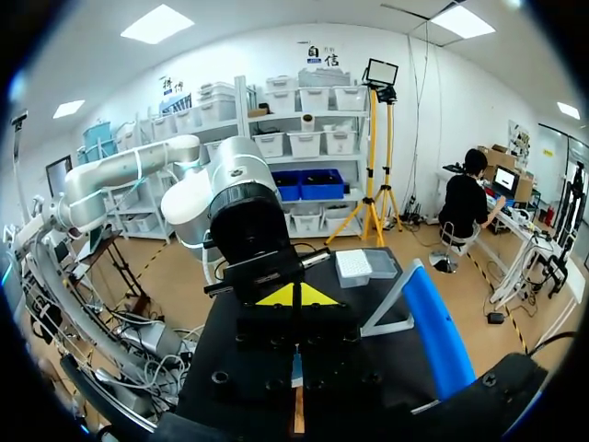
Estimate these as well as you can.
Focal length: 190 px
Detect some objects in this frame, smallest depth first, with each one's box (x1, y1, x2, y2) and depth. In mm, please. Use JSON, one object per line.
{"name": "white storage bin", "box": [333, 86, 367, 110], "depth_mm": 1465}
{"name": "white storage bin", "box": [266, 76, 297, 92], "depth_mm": 1516}
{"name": "white storage bin", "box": [299, 87, 330, 112], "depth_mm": 1528}
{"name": "white storage bin", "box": [197, 99, 237, 125], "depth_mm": 1553}
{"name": "white storage bin", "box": [265, 90, 295, 114], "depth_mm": 1588}
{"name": "white storage bin", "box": [152, 115, 177, 141], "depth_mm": 1601}
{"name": "white storage bin", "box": [288, 132, 322, 157], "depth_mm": 1610}
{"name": "white storage bin", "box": [174, 108, 202, 134], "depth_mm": 1613}
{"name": "white storage bin", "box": [325, 131, 356, 155], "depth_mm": 1652}
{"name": "white storage bin", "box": [253, 133, 284, 157], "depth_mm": 1728}
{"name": "yellow tripod", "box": [325, 88, 385, 247], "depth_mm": 1771}
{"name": "white metal shelf", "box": [265, 153, 363, 165], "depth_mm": 1780}
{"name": "yellow tripod", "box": [375, 103, 402, 232], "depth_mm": 1900}
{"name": "blue storage bin", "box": [301, 169, 344, 200], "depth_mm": 2000}
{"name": "white storage bin", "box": [291, 204, 322, 234], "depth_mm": 2022}
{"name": "blue storage bin", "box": [271, 171, 301, 202], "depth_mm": 2135}
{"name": "white storage bin", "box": [134, 213, 157, 232], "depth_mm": 2254}

